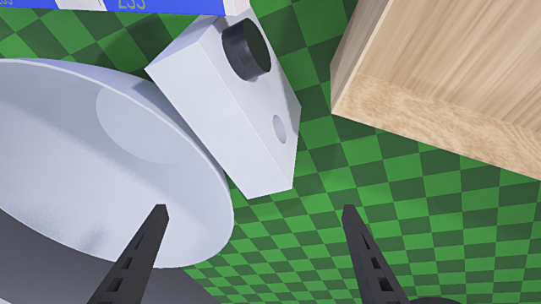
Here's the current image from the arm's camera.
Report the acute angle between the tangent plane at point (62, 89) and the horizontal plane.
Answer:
55 deg
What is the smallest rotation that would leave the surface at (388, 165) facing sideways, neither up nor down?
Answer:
90 deg
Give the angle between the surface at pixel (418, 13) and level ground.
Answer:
0 deg
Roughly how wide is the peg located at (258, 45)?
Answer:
29 millimetres
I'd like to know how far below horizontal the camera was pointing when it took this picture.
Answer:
48 deg
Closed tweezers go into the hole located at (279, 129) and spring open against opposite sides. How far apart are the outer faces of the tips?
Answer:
19 millimetres
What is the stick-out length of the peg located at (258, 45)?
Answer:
13 millimetres
